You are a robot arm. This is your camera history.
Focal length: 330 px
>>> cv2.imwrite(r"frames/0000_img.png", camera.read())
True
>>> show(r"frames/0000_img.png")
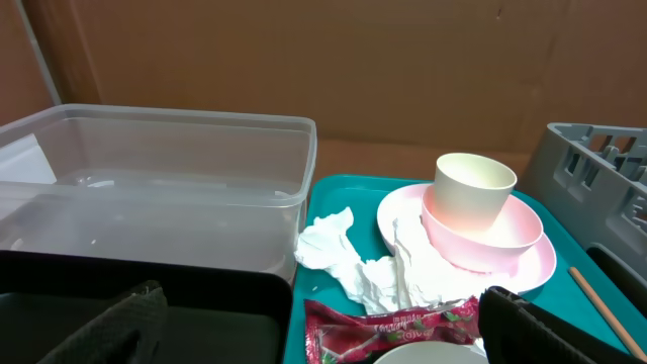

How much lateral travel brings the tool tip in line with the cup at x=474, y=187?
Right: 13.9 centimeters.
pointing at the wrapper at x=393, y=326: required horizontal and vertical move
Right: 4.7 centimeters, down: 10.9 centimeters.
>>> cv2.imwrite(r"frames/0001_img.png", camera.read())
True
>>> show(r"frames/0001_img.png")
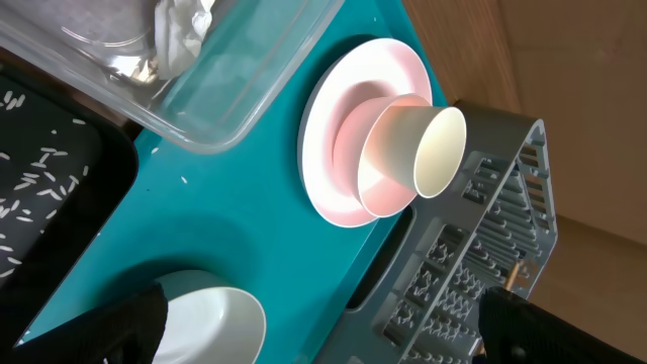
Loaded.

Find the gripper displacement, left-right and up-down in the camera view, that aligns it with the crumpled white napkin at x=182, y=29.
Left: 7.3 centimeters, up: 6.9 centimeters.
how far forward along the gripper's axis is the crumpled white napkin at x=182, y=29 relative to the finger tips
Around 11.7 centimeters.
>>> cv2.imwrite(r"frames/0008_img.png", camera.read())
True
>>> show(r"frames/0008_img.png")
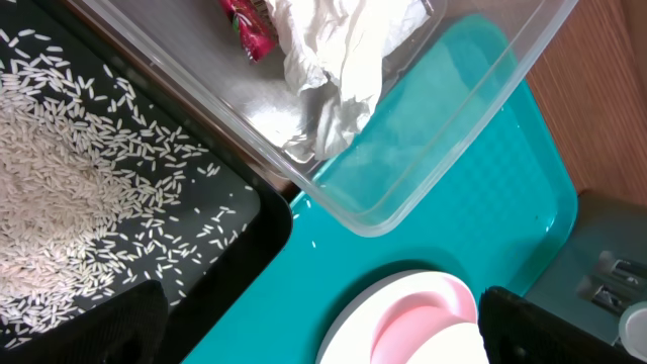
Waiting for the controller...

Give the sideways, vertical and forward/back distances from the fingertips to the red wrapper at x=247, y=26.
Left: 3.9 centimeters, up: 7.0 centimeters, forward: 11.9 centimeters.
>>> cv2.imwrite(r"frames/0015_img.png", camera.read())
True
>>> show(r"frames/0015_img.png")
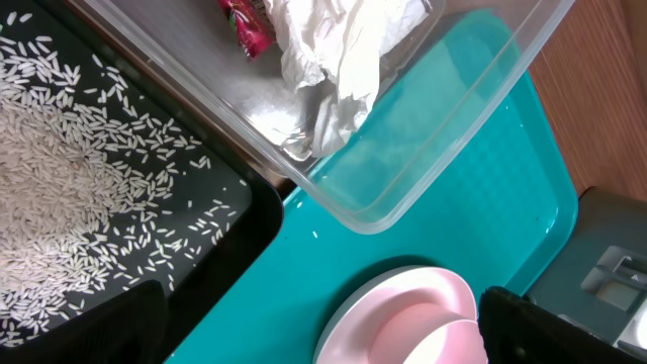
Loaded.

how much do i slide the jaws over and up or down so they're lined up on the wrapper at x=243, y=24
Left: 3.8 centimeters, up: 7.2 centimeters.
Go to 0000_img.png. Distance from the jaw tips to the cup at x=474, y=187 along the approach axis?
Around 20.0 centimeters.
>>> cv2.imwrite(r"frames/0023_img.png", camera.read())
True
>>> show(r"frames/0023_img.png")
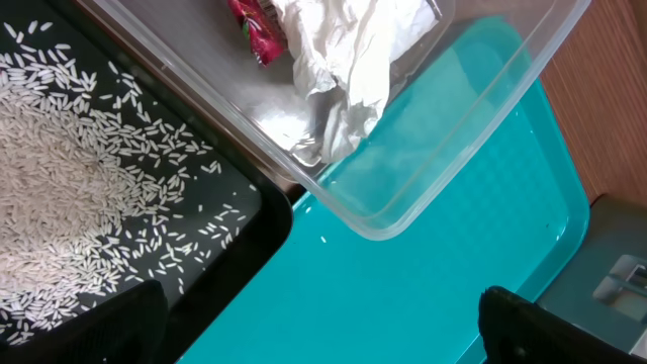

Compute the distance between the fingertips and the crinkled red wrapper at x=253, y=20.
Around 13.6 centimeters.
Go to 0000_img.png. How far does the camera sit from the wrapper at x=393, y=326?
Around 21.7 centimeters.
